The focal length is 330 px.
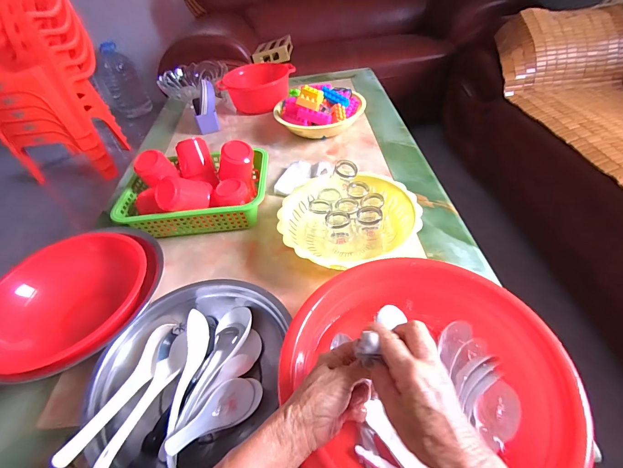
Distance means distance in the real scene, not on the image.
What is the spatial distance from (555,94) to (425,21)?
1.107 metres

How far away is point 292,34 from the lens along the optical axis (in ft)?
6.465

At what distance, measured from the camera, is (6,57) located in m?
1.751

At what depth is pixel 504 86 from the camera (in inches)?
44.56

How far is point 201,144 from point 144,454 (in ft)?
1.869

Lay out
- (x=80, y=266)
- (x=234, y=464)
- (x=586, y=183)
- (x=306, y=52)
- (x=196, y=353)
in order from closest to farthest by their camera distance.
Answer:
(x=234, y=464)
(x=196, y=353)
(x=80, y=266)
(x=586, y=183)
(x=306, y=52)

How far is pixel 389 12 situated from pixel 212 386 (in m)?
2.197

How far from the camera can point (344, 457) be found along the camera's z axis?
36.6cm

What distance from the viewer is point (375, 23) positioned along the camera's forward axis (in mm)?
1980

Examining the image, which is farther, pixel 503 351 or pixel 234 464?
pixel 503 351

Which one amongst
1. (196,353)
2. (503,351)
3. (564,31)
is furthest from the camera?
(564,31)

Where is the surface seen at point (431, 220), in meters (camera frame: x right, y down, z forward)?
(0.234, -0.026, 0.643)

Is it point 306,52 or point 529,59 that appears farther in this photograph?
point 306,52

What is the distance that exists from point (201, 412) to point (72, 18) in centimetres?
212.2

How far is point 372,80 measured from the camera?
1.182 metres

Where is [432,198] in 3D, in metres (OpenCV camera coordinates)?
(0.255, -0.075, 0.695)

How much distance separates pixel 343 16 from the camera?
6.577ft

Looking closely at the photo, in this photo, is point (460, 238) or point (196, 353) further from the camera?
point (460, 238)

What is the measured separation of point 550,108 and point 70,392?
1362 millimetres

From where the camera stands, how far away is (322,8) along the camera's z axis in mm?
1989

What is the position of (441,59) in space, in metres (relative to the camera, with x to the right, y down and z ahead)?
(0.609, -0.820, 1.552)

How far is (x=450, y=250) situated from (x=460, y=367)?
9.02 inches

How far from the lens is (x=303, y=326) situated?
0.415m
